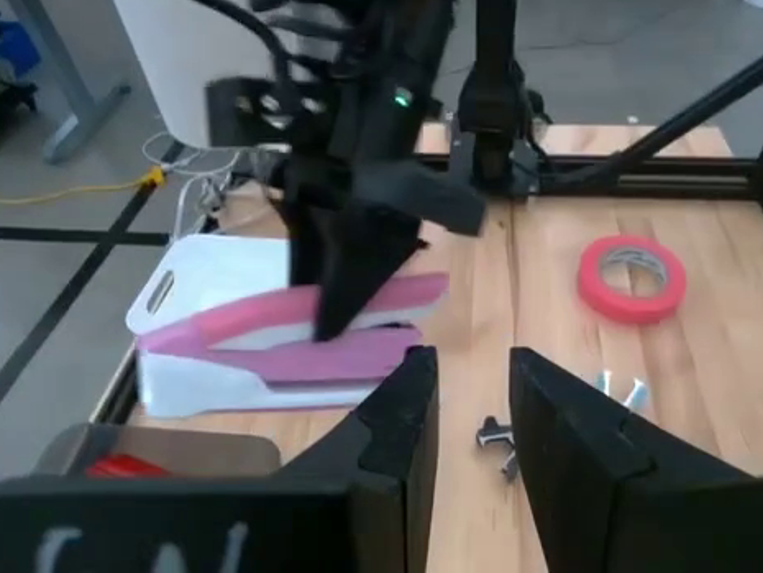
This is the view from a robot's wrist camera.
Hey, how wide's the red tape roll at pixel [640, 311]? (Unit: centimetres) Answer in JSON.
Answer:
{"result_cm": 11.8}
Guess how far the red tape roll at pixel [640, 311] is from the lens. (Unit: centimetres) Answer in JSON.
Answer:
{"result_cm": 57.1}
